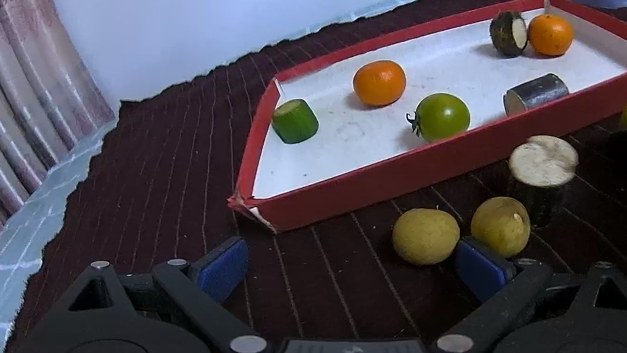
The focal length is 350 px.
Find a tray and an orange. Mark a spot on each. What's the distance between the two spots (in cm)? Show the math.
Tray: pixel (284, 173), depth: about 25.5 cm
Orange: pixel (378, 82), depth: about 27.9 cm
Offset in the image plane: about 10.1 cm
Depth offset = 27.9 - 25.5 = 2.4 cm
Distance = sqrt(offset in the image plane^2 + depth offset^2) = sqrt(10.1^2 + 2.4^2) = 10.4 cm
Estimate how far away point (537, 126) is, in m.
0.181
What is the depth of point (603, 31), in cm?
24.7
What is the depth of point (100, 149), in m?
0.517
